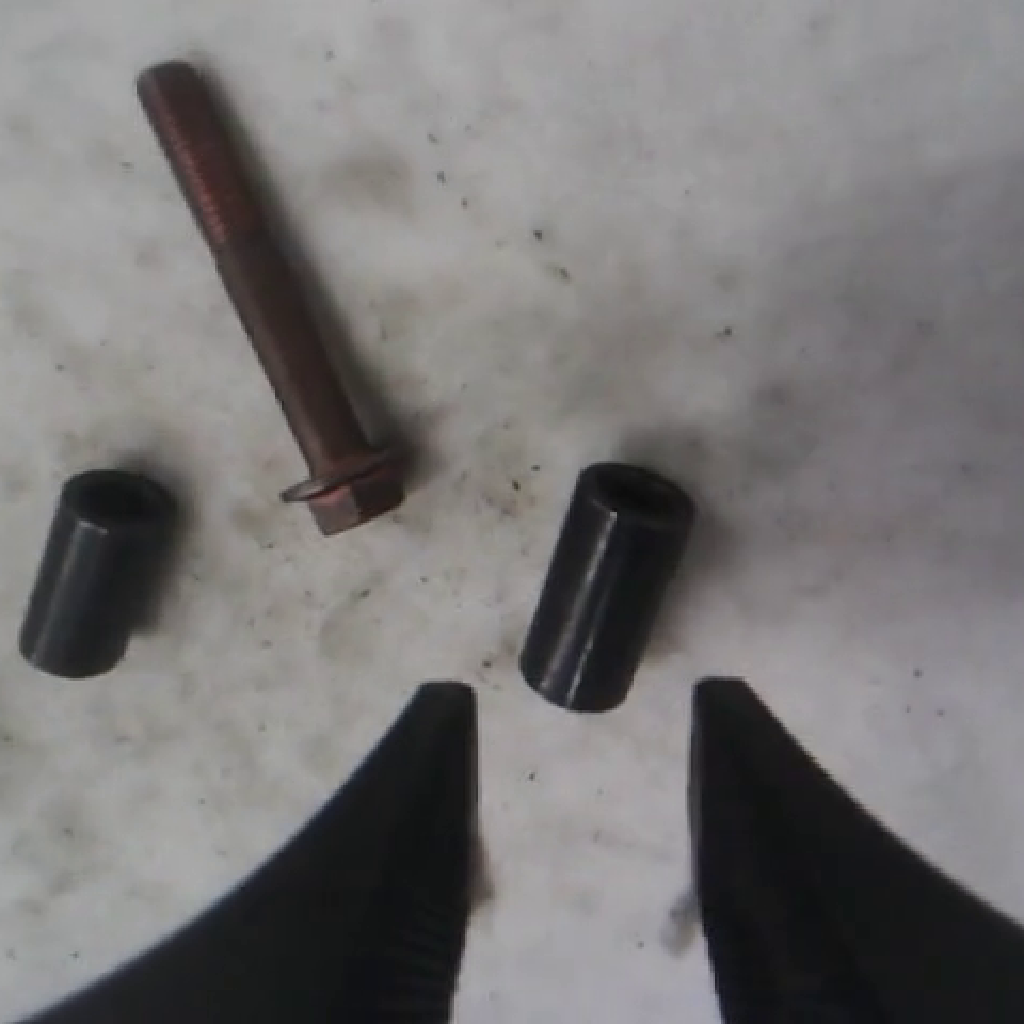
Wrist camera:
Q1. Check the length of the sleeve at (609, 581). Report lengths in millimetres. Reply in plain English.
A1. The longest side of the sleeve at (609, 581) is approximately 37mm.

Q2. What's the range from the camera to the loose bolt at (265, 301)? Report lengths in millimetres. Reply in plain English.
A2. From the viewpoint of this photo, the loose bolt at (265, 301) is 158mm away.

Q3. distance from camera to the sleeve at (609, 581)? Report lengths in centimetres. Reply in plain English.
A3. Looking through the camera, the sleeve at (609, 581) is about 14.9cm away.

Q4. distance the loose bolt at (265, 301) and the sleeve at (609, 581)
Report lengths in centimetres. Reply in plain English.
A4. The estimated distance from the sleeve at (609, 581) to the loose bolt at (265, 301) is 6.7cm.

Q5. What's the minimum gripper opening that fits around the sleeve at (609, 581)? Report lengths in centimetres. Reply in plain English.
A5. A gripper closing on the sleeve at (609, 581) needs an opening of about 1.7cm.

